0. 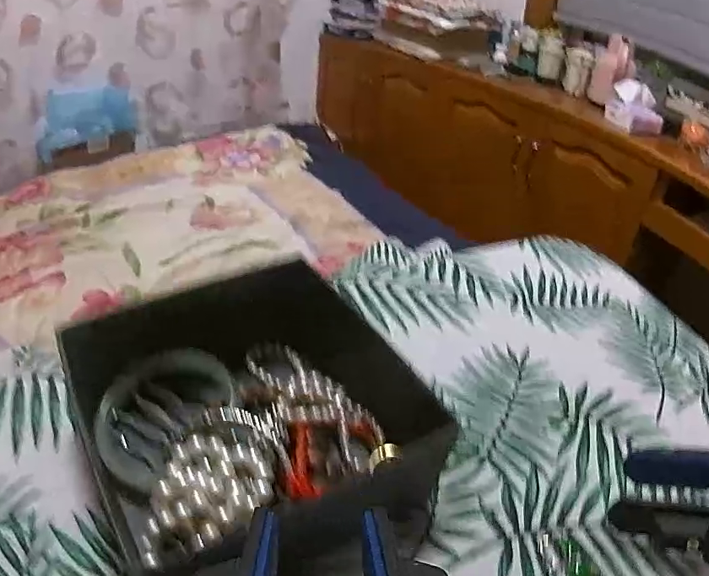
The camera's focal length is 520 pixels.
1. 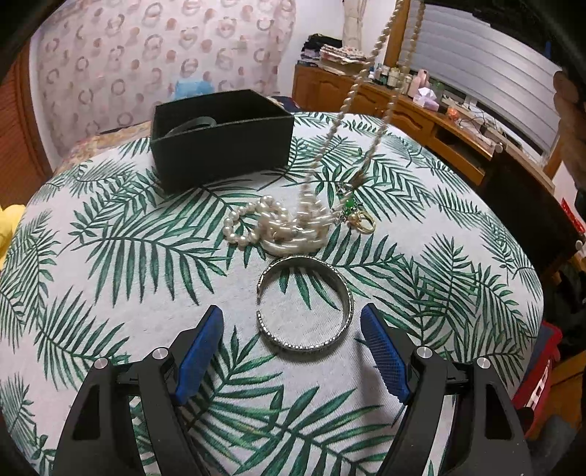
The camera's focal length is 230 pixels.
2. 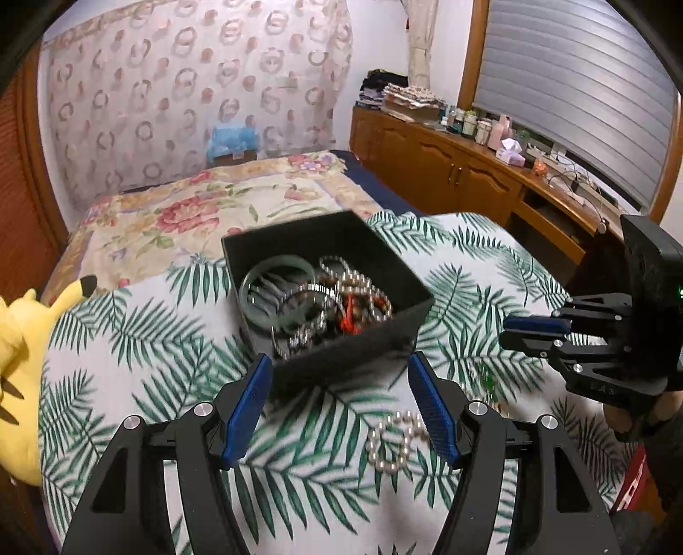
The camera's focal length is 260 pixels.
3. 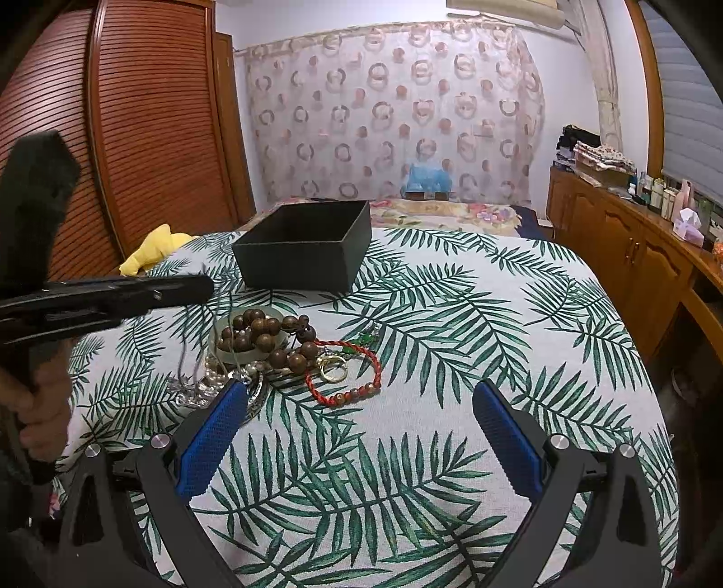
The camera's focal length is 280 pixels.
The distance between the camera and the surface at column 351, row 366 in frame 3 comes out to 8.1 inches.
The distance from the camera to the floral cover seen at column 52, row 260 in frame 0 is 34.2 inches.
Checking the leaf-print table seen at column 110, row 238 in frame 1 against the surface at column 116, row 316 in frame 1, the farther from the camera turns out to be the leaf-print table seen at column 110, row 238 in frame 1.
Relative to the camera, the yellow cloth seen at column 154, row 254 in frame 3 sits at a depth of 24.2 inches.
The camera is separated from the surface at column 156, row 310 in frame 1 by 4.6 inches.
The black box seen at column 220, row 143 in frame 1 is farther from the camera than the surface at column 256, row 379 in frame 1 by 2.4 inches.
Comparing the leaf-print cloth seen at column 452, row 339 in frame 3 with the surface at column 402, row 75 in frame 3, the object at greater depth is the surface at column 402, row 75 in frame 3.
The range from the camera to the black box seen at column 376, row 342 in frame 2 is 6.9 inches.
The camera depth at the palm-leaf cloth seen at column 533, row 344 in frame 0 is 12.7 inches.
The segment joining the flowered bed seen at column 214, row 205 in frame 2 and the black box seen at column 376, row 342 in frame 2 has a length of 37.4 inches.
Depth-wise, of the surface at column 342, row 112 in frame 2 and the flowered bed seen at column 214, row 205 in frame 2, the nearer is the flowered bed seen at column 214, row 205 in frame 2.
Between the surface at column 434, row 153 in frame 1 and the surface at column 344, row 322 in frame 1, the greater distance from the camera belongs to the surface at column 434, row 153 in frame 1.
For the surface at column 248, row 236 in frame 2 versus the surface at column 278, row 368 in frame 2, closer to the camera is the surface at column 278, row 368 in frame 2.
